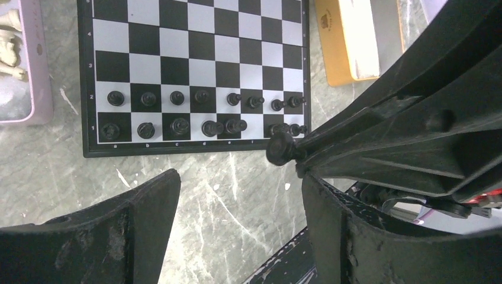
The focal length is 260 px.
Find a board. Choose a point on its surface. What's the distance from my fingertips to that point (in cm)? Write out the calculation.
Where the fingertips would meet: pixel (239, 173), depth ~ 14.9 cm
Board: pixel (215, 47), depth ~ 30.7 cm
Ahead = object depth - fingertip depth = 30.7 - 14.9 = 15.8 cm
Right of the fingertips ~ -3.6 cm
Down from the fingertips ~ -13.3 cm
Distance = sqrt(ahead**2 + right**2 + down**2) = sqrt(15.8**2 + (-3.6)**2 + (-13.3)**2) = 21.0 cm
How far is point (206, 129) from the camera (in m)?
0.30
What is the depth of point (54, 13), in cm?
25.6
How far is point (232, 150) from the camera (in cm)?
32.1
